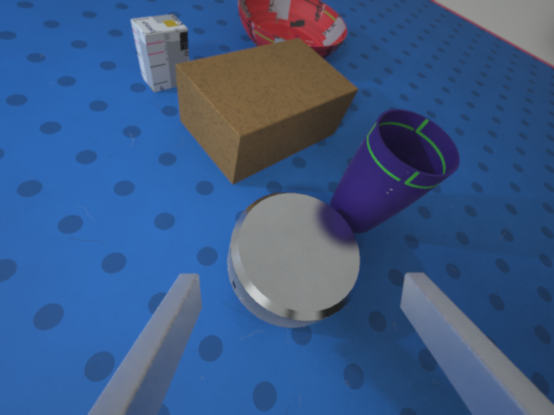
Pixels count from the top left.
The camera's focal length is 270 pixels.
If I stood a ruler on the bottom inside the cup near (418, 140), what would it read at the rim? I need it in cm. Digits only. 7.8
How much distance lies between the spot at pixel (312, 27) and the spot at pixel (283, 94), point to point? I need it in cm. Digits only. 22.1
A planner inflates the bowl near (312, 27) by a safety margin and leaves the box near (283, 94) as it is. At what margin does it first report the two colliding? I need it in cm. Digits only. 1.6
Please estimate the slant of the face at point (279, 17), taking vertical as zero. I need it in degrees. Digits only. 46
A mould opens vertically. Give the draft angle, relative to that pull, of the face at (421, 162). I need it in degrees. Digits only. 3
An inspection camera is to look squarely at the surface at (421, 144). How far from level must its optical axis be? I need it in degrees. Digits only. 2
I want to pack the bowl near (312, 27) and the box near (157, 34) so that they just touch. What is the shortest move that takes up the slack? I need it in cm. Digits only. 8.1
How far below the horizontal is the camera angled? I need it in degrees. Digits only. 56
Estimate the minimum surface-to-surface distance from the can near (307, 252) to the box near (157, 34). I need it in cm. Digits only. 15.7
